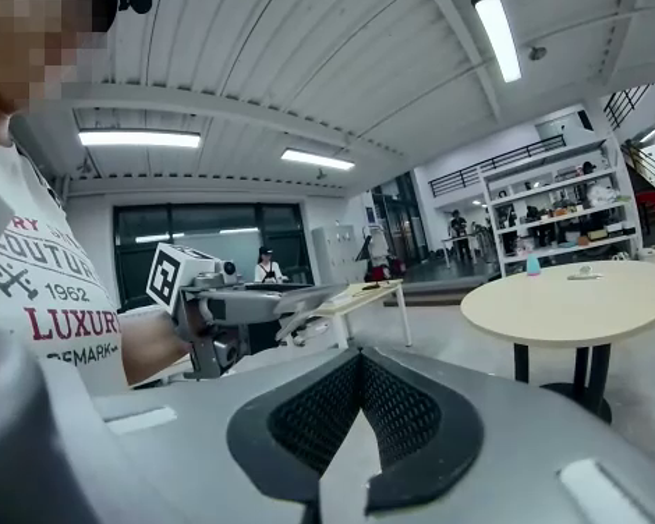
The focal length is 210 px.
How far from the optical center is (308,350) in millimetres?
2860

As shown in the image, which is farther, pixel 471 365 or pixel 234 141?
pixel 234 141

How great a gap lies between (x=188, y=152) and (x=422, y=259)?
21.054 ft

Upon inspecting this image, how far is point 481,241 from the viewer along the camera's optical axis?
494.0 centimetres

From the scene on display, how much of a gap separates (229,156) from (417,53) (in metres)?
2.735

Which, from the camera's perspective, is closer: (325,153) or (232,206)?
(325,153)

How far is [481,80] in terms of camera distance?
4.454 ft

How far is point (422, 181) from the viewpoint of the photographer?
21.318 feet

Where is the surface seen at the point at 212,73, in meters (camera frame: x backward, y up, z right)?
(-1.325, 1.571, -1.068)

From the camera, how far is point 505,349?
1483 millimetres

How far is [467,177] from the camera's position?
5.613m

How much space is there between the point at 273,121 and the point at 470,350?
10.096ft

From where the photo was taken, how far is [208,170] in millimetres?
3015

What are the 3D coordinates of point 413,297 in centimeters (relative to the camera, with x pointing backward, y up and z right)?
(-375.0, -69.9, 159.8)

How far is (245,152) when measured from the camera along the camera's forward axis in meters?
2.769

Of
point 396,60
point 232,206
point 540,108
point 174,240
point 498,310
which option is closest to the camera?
point 498,310

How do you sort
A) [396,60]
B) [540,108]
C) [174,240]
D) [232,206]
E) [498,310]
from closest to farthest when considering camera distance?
[498,310]
[396,60]
[540,108]
[174,240]
[232,206]

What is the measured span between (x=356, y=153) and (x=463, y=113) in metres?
1.877

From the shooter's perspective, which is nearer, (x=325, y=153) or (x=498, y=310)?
(x=498, y=310)

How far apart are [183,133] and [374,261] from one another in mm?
4623

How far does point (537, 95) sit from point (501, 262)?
8.638ft

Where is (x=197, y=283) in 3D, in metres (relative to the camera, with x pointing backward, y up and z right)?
(-0.238, -0.028, -0.155)

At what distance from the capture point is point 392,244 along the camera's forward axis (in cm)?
550.9
